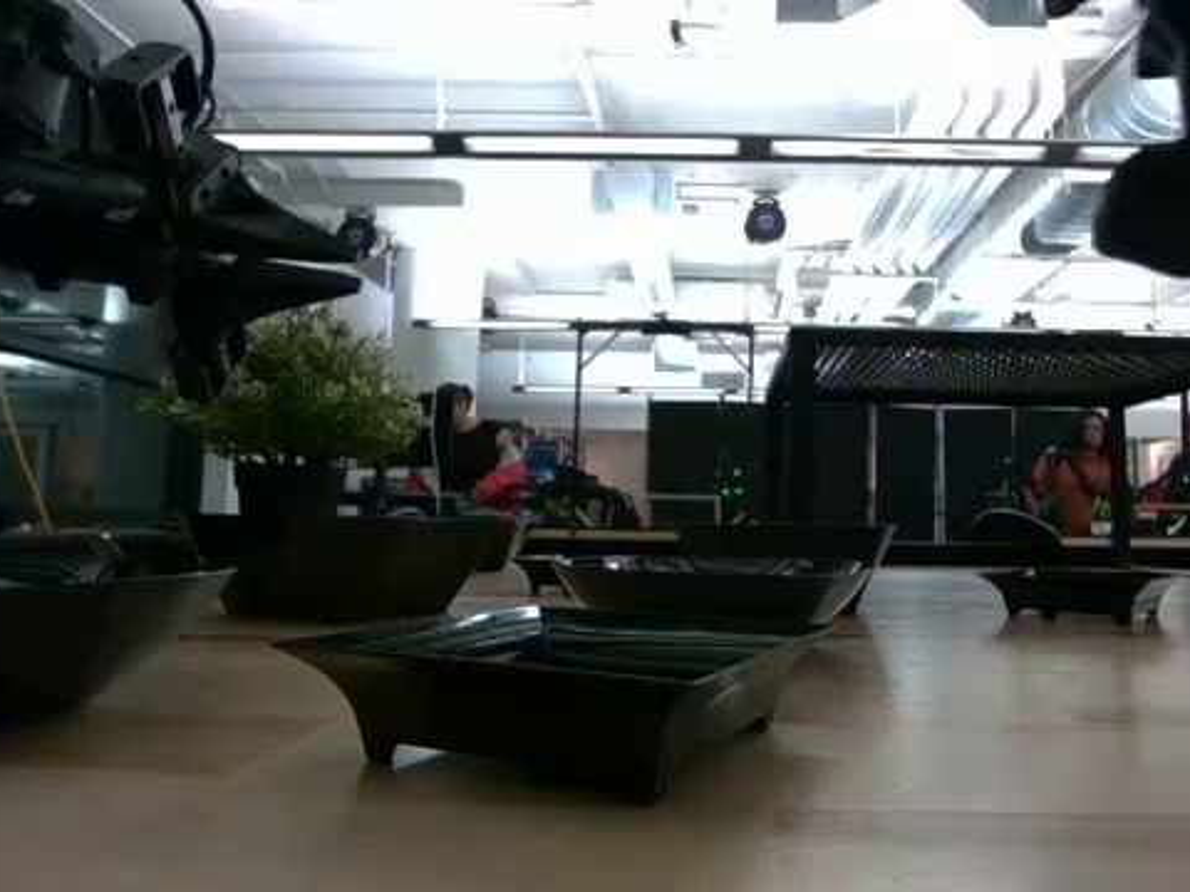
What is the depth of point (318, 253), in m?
0.414
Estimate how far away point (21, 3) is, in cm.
39.3
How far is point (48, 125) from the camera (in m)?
0.409
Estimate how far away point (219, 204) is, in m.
0.405
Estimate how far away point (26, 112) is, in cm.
39.7
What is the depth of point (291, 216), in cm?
41.9
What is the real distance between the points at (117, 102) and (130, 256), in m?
0.081
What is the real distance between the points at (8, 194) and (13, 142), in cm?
5.0
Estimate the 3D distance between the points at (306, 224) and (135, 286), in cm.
8.6
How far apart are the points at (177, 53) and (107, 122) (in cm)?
4.8
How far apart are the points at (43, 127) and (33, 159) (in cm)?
3.2
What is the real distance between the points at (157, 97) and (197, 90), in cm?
3.0
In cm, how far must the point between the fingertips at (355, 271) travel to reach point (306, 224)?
3.2
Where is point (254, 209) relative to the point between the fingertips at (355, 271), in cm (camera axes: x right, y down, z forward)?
-4.3, -2.7, -2.0
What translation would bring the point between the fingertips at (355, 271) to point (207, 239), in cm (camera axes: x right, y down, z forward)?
-5.1, -0.6, -4.6
